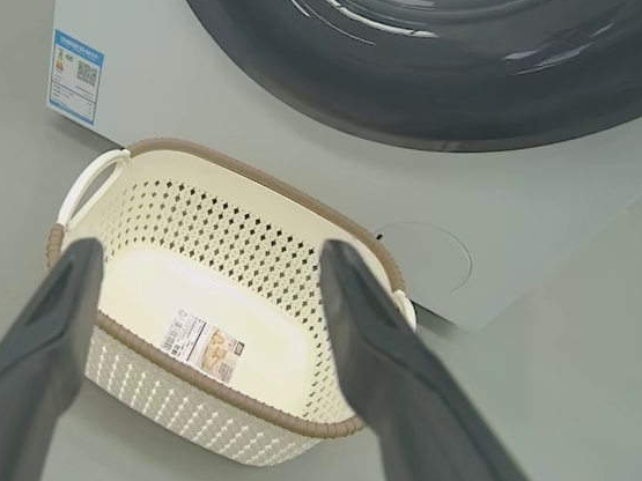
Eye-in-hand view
[INFO] nearest pick (the washing machine door at column 626, row 72, point column 172, row 118): washing machine door at column 626, row 72
[INFO] point column 592, row 168 z-depth (cm): 52.7
[INFO] range offset point column 537, row 319 behind point column 302, row 349 (cm): 20.5
[INFO] the blue sticker at column 76, row 75 camera range (cm): 60.5
[INFO] measured depth of the basket at column 226, row 287 (cm): 61.9
